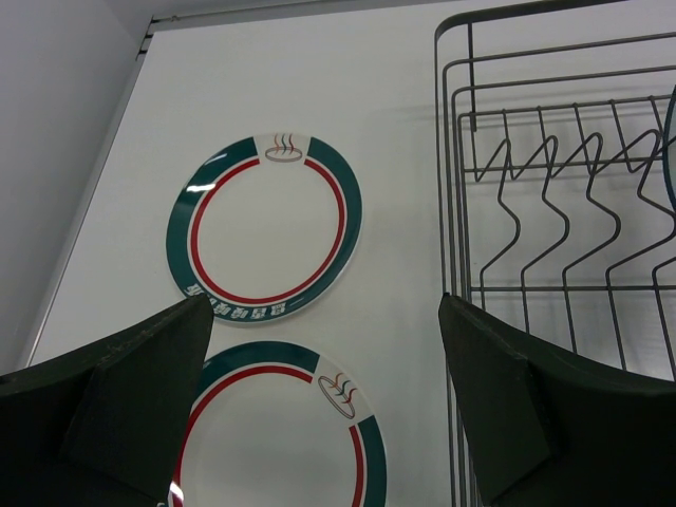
Question: Which side should the gripper move toward to decrease its distance from the dish rack at <557, 217>?
[A] left
[B] right
Answer: B

Question: In the wrist camera image, does the dish rack at <557, 217> need to be moved right or left to be at the glossy large white round plate at <266, 217>?
[A] left
[B] right
Answer: A

